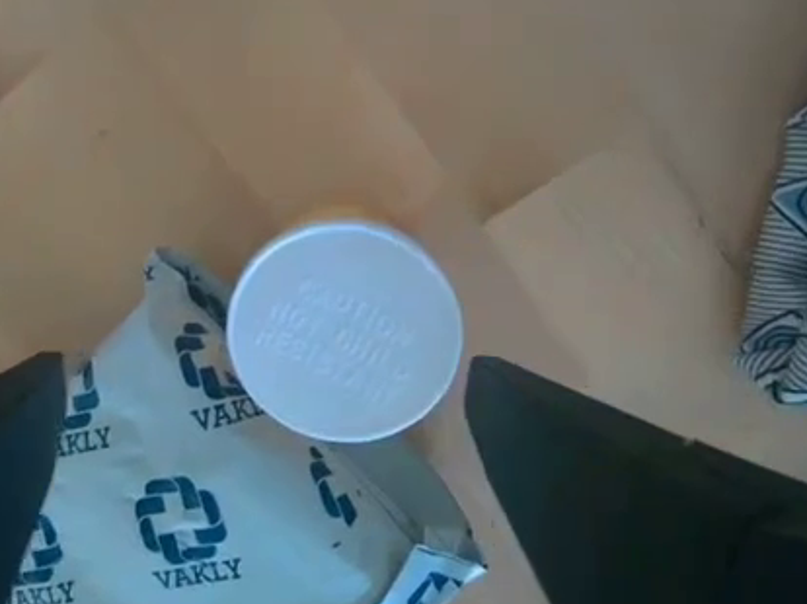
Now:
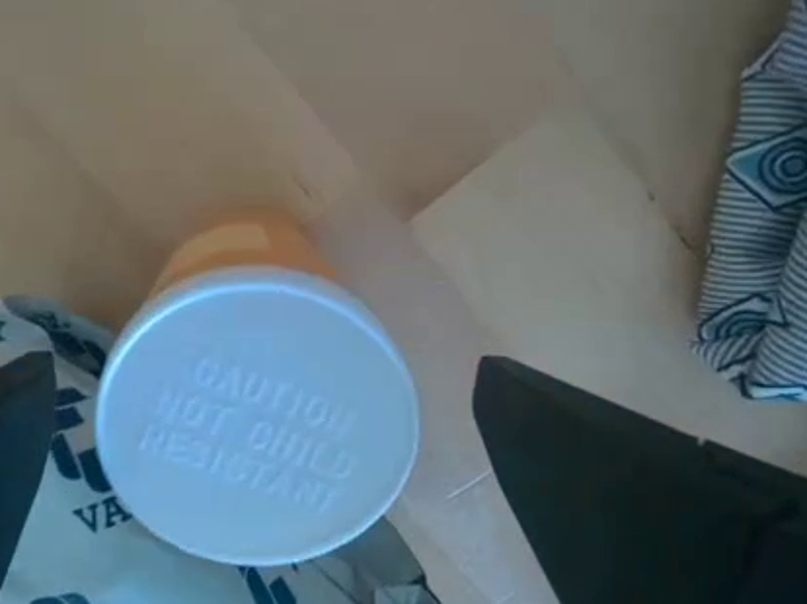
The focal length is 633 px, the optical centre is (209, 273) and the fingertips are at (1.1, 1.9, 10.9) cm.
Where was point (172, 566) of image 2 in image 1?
[259, 460]
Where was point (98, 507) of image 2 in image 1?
[210, 410]
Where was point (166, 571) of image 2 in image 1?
[254, 464]
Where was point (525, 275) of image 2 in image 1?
[583, 279]
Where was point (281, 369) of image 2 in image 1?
[362, 292]
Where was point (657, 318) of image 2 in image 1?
[703, 330]
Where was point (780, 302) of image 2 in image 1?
out of view
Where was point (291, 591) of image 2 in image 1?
[353, 505]
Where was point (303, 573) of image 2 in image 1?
[363, 496]
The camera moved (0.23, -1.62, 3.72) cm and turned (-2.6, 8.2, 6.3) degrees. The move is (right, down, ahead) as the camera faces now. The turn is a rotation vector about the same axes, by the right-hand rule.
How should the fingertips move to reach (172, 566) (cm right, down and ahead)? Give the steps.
Same point in image 1: (259, 460)
Lens distortion: small
Without the rotation = (259, 460) rotated by (2.6, -8.2, -6.3) degrees = (187, 427)
Parallax in y = 427 − 566 = -139 px
Pixels from centre = 427 − 273 = 154 px
Depth = (focal length × move down − pixels from centre × move ahead) ÷ parallax = (633 × (-1.62) − 154 × 3.72) ÷ (-139) = (-1025.46 − 572.88) ÷ (-139) = -1598.34 ÷ (-139) = 11.5 cm
Right of the camera = (x − centre x) × depth ÷ focal length = (172 − 209) × 11.5 ÷ 633 = -0.7 cm
Down from the camera = (y − centre y) × depth ÷ focal length = (566 − 273) × 11.5 ÷ 633 = 5.3 cm
From the fingertips = (right, down, depth) − fingertips = (-0.7, 5.3, 11.5) − (1.1, 1.9, 10.9) = (-1.8, 3.4, 0.6) cm
Would closing now pinch that exact spot? no
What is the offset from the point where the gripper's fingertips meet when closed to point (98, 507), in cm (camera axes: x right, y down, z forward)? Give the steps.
Same point in image 1: (210, 410)
Lens distortion: small
Without the rotation = (210, 410) rotated by (2.6, -8.2, -6.3) degrees = (133, 385)
Parallax in y = 385 − 507 = -122 px
Pixels from centre = 385 − 273 = 112 px
Depth = (focal length × move down − pixels from centre × move ahead) ÷ parallax = (633 × (-1.62) − 112 × 3.72) ÷ (-122) = (-1025.46 − 416.64) ÷ (-122) = -1442.1 ÷ (-122) = 11.8 cm
Right of the camera = (x − centre x) × depth ÷ focal length = (98 − 209) × 11.8 ÷ 633 = -2.1 cm
Down from the camera = (y − centre y) × depth ÷ focal length = (507 − 273) × 11.8 ÷ 633 = 4.4 cm
From the fingertips = (right, down, depth) − fingertips = (-2.1, 4.4, 11.8) − (1.1, 1.9, 10.9) = (-3.2, 2.5, 0.9) cm
Would closing now pinch that exact spot? no
